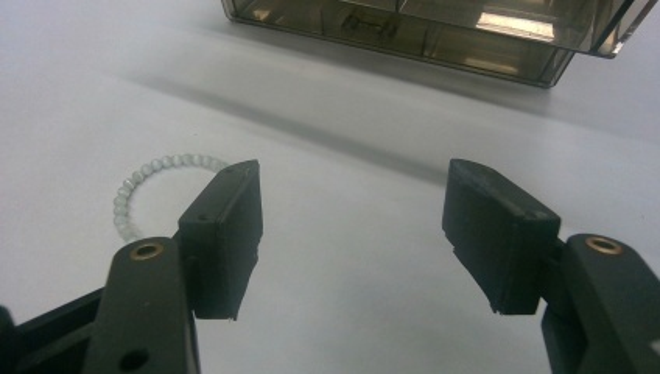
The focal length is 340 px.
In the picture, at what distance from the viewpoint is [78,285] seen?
0.152m

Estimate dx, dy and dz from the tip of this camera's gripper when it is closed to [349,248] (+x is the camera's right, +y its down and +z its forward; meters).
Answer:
(0.000, 0.022, 0.044)

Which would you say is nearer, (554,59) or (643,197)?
(643,197)

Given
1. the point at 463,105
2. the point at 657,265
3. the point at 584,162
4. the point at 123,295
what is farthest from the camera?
the point at 463,105

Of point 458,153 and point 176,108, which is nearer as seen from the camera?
point 458,153

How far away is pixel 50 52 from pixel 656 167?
1.308ft

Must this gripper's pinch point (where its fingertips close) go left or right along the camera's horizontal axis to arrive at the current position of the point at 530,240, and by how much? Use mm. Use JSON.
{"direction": "right", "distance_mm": 34}

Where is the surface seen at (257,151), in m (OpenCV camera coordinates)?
(-0.041, -0.020, 0.191)

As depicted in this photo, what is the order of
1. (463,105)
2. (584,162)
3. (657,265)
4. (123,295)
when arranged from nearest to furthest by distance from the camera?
(123,295)
(657,265)
(584,162)
(463,105)

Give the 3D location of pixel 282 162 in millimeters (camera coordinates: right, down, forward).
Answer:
(-26, -13, 186)

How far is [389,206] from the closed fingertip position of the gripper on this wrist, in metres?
0.060

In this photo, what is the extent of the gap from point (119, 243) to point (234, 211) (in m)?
0.118

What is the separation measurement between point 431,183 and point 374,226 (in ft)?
0.130

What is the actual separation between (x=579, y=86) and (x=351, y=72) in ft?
0.472

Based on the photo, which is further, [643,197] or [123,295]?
[643,197]

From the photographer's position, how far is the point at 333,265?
15.3 cm

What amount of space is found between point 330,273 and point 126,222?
0.348ft

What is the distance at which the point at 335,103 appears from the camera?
210 millimetres

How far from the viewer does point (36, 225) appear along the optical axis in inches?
6.72

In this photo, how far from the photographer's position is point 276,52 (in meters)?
0.241

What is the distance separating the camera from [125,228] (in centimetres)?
16.7

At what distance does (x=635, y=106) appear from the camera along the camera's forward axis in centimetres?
19.9

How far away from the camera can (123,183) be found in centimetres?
18.3

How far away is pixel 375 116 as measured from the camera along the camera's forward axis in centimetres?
20.3

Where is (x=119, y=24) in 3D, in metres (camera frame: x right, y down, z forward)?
(-0.170, -0.131, 0.271)

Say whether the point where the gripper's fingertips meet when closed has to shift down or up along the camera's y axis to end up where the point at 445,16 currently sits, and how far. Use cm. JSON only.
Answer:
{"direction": "up", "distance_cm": 7.8}

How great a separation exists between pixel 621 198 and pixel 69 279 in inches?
10.47
